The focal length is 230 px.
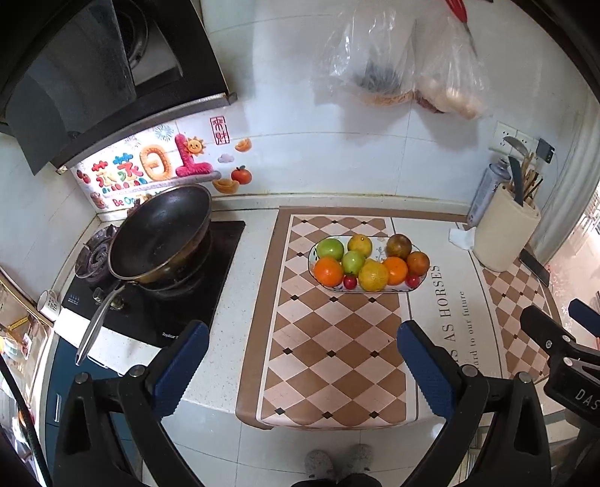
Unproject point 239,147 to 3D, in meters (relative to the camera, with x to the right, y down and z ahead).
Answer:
(-0.168, -0.289, 0.559)

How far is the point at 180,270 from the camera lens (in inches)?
18.31

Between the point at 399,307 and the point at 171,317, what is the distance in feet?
1.737

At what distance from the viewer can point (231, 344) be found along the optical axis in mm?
436

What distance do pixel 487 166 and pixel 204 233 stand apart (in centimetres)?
80.3

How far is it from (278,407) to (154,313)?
381 mm

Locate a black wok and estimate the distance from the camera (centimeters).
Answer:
(161, 232), 57.1 centimeters

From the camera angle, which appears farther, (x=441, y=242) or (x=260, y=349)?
(x=441, y=242)

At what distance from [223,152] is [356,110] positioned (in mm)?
370

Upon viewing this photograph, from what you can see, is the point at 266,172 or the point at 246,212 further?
the point at 246,212

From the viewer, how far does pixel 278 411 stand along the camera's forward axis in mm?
344

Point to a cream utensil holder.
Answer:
(504,232)

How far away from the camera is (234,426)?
2.971 feet

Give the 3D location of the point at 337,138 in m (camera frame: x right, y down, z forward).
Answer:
(0.091, -0.291, 0.520)

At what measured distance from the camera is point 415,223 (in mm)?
619

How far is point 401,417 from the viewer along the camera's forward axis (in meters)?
0.313

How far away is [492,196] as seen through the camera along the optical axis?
468mm

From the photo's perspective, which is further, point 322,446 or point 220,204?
point 322,446

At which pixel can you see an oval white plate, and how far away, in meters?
(397, 290), 0.464 meters

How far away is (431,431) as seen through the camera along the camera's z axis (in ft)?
2.560
